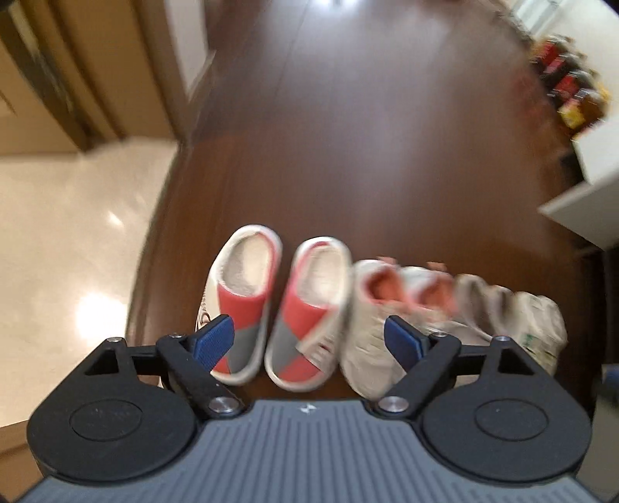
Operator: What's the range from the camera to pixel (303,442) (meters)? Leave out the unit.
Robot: 0.050
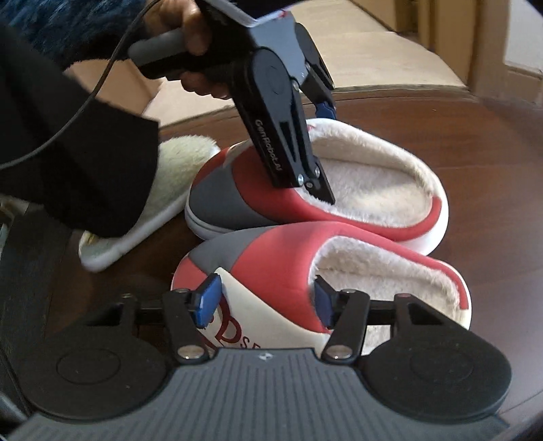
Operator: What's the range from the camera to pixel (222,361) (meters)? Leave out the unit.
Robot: 0.056
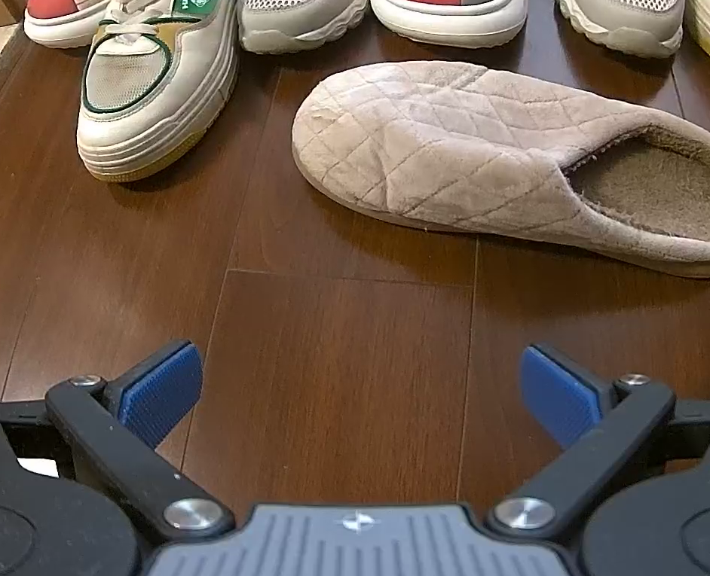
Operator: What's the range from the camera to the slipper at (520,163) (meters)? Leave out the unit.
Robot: 0.241
